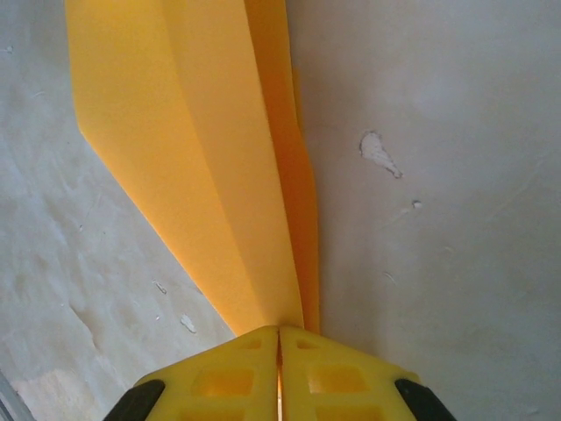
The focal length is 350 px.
distance between the surface at <272, 140> and the surface at <78, 273> (cm) ... 11.3
measured depth of the surface at <520, 33> (cm) ... 6.2
the surface at <46, 371> depth from viewpoint (cm) ... 17.1
the surface at <78, 273> distance from lens (cm) ... 14.7
estimated 3D distance, the surface at <520, 33> to the surface at <46, 371> (cm) ... 22.4
d(the surface at <164, 83>, the surface at <252, 84>) (cm) ... 3.5
